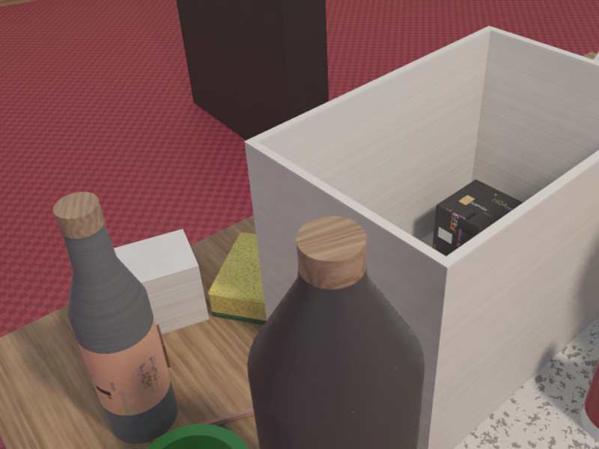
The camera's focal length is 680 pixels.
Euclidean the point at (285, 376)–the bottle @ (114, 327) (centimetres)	22
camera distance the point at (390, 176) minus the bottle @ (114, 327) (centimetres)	17
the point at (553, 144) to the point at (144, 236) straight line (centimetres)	150
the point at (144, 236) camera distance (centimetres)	198
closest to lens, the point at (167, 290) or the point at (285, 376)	point at (285, 376)
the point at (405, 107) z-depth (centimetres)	63
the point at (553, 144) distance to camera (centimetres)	66
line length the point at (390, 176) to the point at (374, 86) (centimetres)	11
